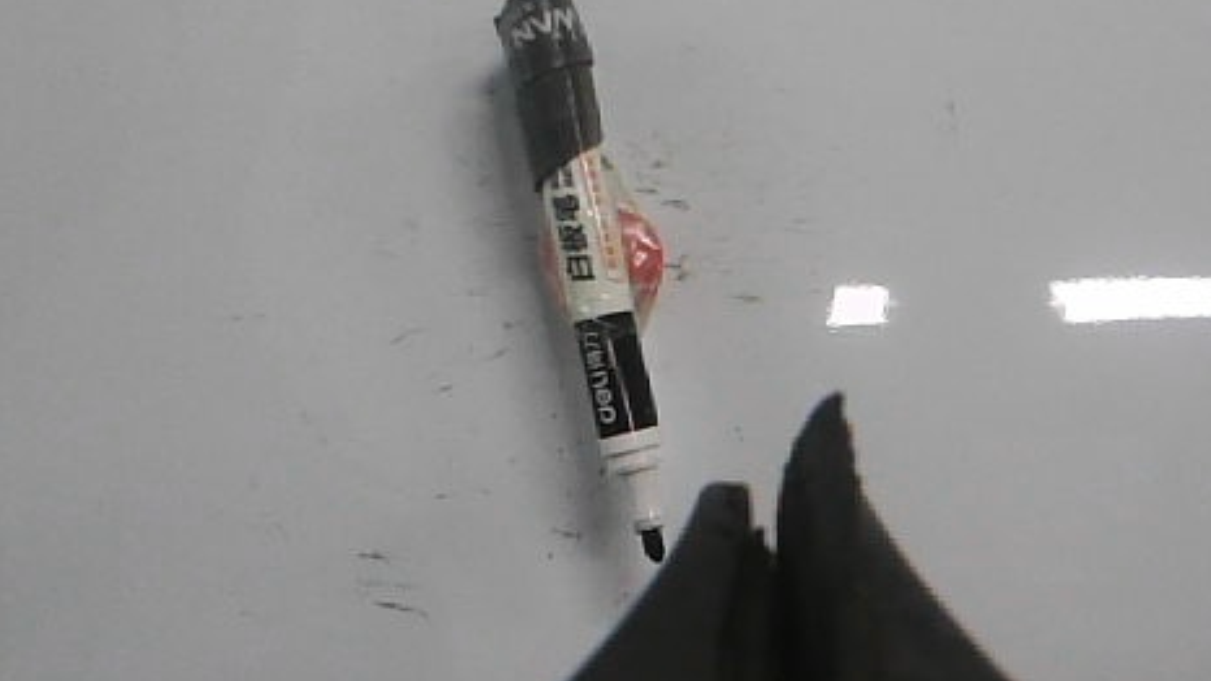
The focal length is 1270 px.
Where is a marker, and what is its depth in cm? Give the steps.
Location: (552, 63)
Edge pixels: (556, 282), (627, 266)
Size in pixels = √((627 − 556)² + (282 − 266)²) = 73 px
Physical size ≈ 1.7 cm
Depth = focal length × physical size / size in pixels = 1270 × 1.7 / 73 = 29.6 cm
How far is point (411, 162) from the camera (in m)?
0.327
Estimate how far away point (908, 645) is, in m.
0.089
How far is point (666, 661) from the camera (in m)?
0.087
